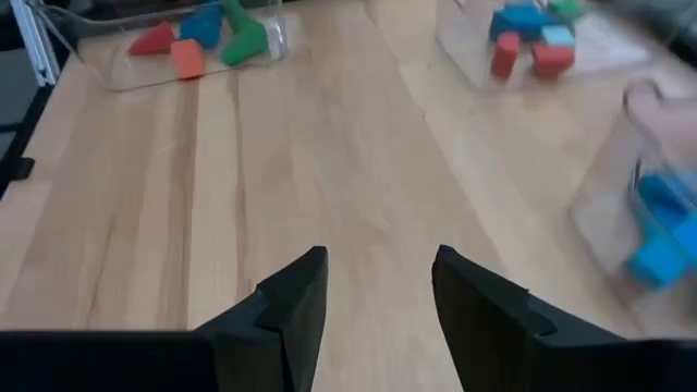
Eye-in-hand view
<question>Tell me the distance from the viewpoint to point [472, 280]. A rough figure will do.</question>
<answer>It's about 3 inches away.</answer>
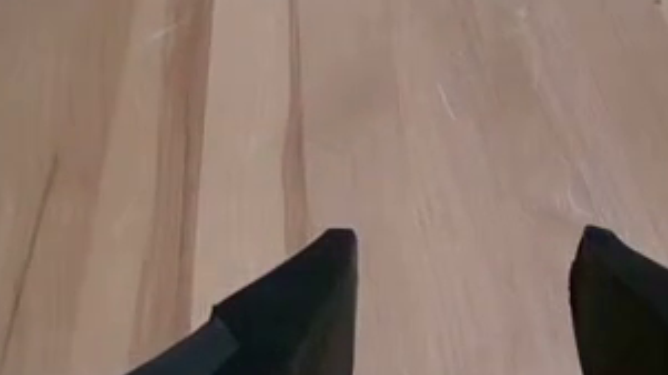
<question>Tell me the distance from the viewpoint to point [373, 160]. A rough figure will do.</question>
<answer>It's about 13 inches away.</answer>
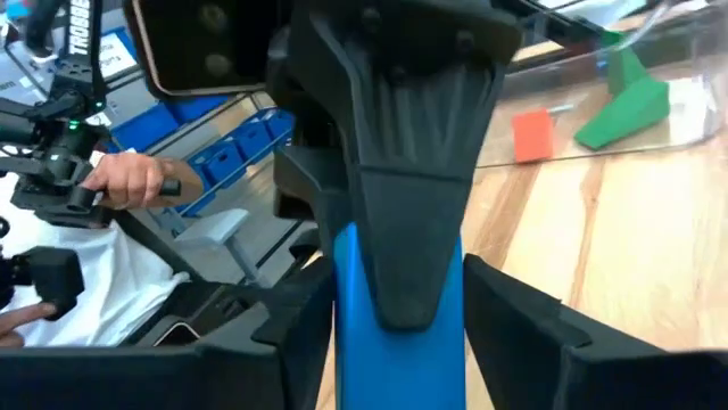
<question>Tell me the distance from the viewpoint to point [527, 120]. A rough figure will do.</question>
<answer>It's about 12 inches away.</answer>
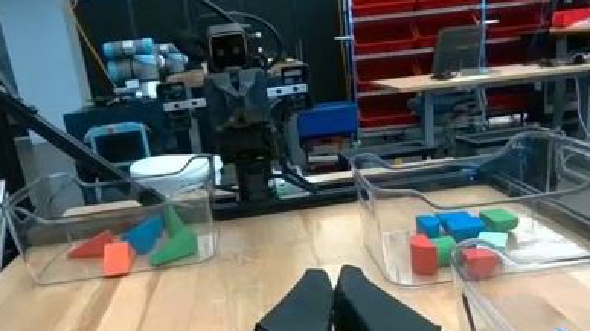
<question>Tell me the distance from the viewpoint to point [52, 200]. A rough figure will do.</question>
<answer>It's about 27 inches away.</answer>
